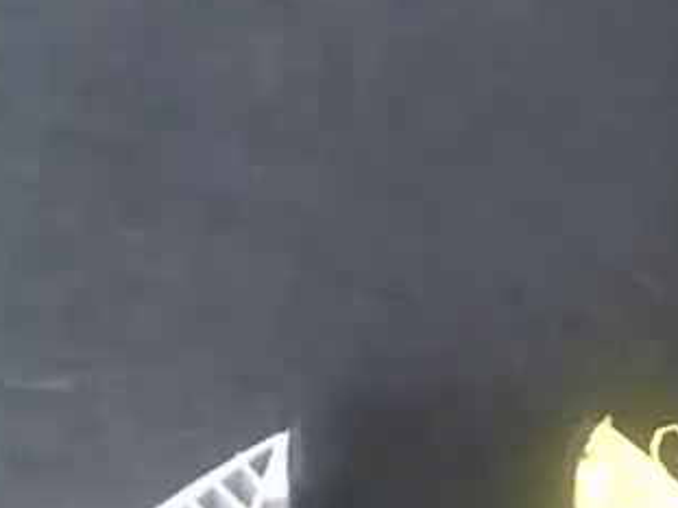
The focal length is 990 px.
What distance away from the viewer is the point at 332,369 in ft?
0.42

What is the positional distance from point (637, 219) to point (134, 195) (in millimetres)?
64

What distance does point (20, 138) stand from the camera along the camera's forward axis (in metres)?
0.13

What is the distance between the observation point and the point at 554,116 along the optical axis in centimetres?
12.5

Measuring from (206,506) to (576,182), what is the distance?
0.198 ft

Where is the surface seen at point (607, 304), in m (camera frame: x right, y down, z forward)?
(0.034, 0.006, 0.125)

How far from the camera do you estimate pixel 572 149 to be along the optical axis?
0.12 metres

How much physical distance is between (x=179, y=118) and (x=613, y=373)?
6.4 centimetres

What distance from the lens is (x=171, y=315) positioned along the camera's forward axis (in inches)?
5.04

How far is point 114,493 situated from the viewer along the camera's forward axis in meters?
0.13

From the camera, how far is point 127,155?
0.419 ft

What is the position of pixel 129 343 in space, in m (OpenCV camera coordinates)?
(-0.027, 0.012, 0.128)

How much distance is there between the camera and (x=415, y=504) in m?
0.13

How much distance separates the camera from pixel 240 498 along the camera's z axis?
11.3 centimetres

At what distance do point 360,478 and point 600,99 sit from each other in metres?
0.06

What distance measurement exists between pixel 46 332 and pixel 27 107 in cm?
2.8

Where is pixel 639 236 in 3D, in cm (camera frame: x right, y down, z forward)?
(3.8, -0.2, 12.5)

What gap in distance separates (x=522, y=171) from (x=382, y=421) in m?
0.04
